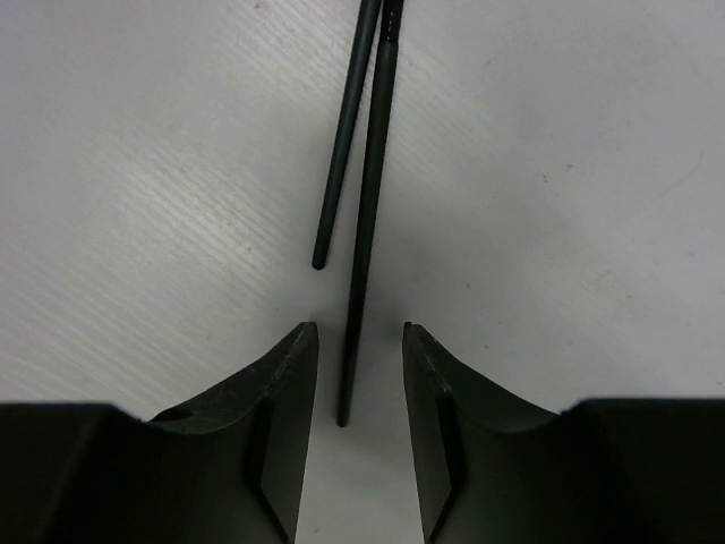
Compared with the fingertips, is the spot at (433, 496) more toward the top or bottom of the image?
bottom

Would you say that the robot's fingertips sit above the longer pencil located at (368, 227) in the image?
no

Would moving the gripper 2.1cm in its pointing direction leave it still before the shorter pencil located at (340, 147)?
yes

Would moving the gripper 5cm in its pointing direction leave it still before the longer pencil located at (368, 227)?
no

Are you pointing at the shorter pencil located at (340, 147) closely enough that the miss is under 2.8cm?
no

